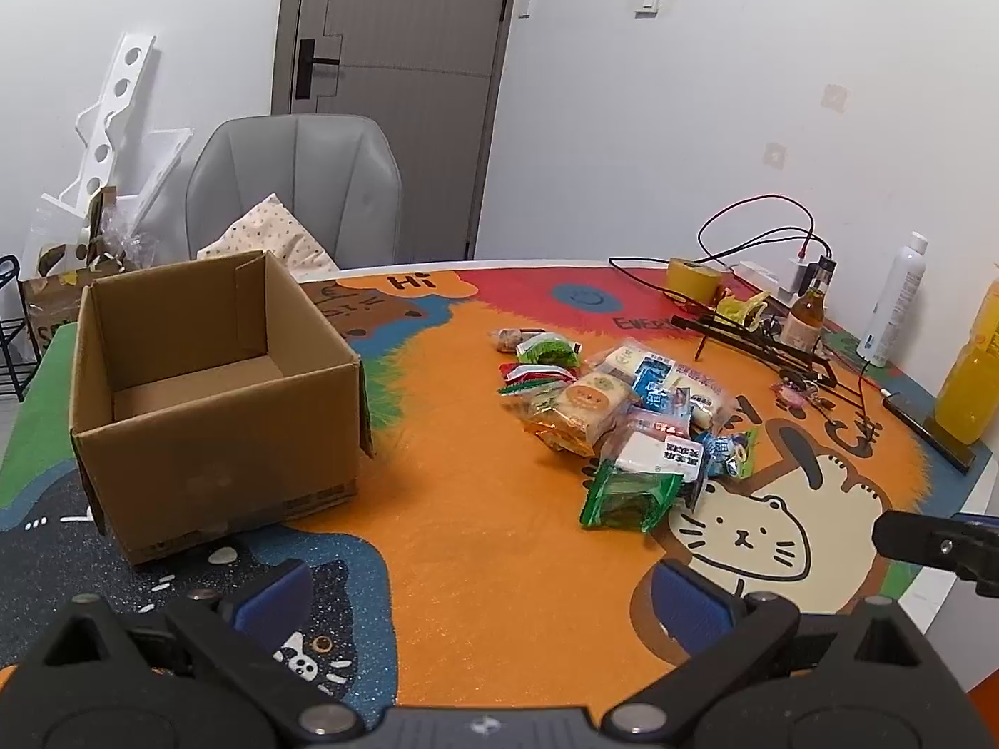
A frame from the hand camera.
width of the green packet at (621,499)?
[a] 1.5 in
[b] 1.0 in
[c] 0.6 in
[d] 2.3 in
a
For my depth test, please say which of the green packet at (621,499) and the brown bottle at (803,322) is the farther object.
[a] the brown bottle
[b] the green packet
a
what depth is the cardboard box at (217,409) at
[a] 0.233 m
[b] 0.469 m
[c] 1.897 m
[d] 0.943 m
a
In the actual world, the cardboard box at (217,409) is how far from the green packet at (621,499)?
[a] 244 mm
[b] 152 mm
a
